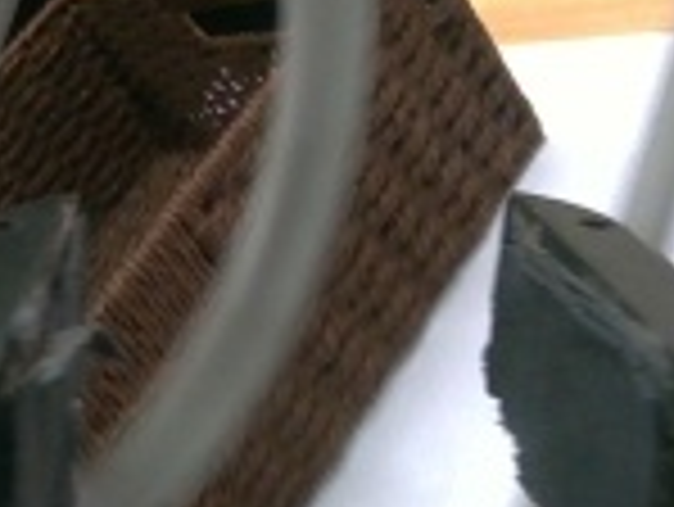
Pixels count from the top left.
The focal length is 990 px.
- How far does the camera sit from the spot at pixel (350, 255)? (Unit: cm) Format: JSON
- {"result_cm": 34}
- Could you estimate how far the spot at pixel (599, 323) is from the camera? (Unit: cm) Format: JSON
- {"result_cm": 9}
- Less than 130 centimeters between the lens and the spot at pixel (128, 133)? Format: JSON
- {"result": true}
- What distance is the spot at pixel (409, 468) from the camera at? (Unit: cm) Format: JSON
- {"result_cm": 34}
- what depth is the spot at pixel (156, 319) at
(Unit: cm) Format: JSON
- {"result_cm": 29}
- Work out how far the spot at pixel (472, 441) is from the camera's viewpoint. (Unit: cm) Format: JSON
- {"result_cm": 33}
